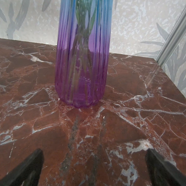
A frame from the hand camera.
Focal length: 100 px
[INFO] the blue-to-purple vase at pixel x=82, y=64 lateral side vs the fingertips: Left
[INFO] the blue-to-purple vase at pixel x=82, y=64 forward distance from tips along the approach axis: 10.3 cm
